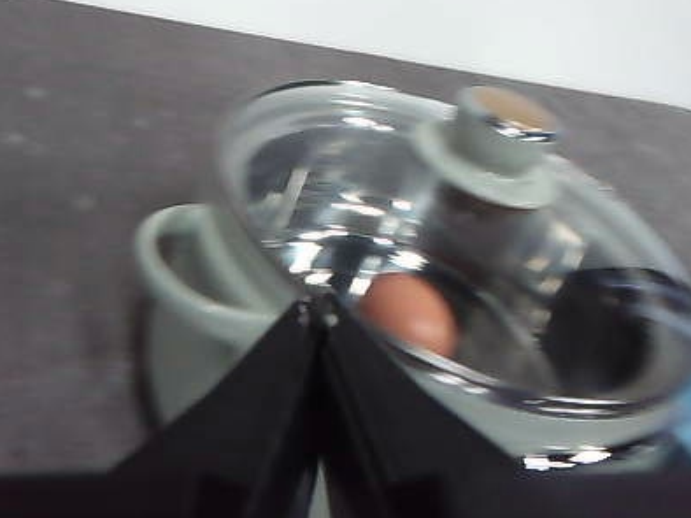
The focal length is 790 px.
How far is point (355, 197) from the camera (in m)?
0.46
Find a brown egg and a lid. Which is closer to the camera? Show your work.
Brown egg: pixel (398, 302), depth ≈ 38.9 cm
Lid: pixel (360, 183), depth ≈ 46.3 cm
Compare the depths: 38.9 < 46.3
Closer to the camera: brown egg
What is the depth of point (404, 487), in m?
0.07
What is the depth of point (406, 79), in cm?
90.9
